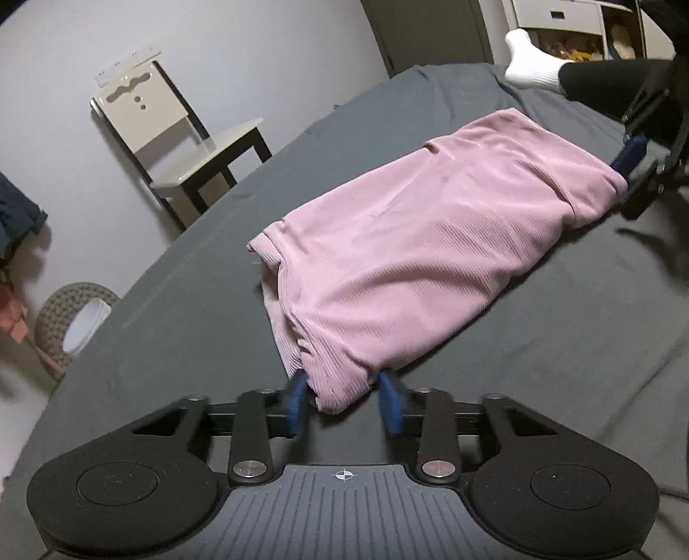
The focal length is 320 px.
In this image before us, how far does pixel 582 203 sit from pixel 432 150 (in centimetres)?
13.6

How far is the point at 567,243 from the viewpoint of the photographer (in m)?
0.176

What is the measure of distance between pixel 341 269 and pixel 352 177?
0.589ft

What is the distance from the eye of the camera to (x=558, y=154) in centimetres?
20.2

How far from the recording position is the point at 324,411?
152 mm

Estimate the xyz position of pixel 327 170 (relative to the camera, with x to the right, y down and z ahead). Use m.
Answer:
(-0.015, -0.151, 0.353)

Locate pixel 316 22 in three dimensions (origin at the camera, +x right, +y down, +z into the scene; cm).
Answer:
(-15.5, -178.9, 150.6)

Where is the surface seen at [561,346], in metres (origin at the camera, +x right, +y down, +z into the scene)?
(0.112, 0.022, 0.138)

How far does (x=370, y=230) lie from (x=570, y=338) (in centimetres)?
13.5

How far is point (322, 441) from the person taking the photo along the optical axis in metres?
0.153

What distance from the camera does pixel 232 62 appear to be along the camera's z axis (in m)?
1.286

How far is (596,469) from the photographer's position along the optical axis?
0.159ft

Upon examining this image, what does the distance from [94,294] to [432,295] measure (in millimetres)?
1513

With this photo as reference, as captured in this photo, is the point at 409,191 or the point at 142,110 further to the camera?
the point at 142,110

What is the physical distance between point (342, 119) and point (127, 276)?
1.289 m

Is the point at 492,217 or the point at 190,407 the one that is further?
the point at 492,217

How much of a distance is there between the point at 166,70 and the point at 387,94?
1266 millimetres

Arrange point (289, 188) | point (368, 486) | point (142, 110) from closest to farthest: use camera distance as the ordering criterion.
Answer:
point (368, 486) < point (289, 188) < point (142, 110)

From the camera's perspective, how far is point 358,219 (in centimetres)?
22.9

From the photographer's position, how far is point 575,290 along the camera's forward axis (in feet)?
0.501

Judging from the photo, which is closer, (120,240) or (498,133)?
(498,133)

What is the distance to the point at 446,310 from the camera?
165 mm

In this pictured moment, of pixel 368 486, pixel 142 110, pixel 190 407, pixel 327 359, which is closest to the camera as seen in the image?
pixel 368 486
